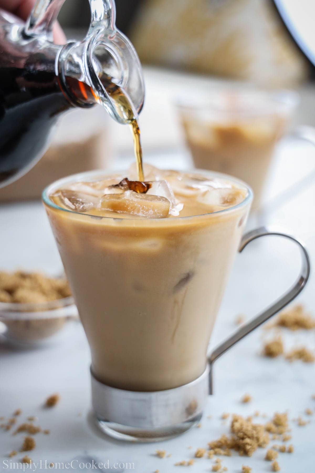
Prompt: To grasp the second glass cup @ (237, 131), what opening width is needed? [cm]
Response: 8.3 cm

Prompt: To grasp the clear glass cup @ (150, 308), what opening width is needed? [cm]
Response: 9.3 cm

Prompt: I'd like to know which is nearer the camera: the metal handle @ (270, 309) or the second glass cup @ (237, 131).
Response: the metal handle

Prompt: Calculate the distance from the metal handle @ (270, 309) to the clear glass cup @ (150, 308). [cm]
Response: 6.0 cm

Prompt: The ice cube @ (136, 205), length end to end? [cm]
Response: 2.8 cm

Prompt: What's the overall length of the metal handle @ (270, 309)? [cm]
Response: 7.6 cm

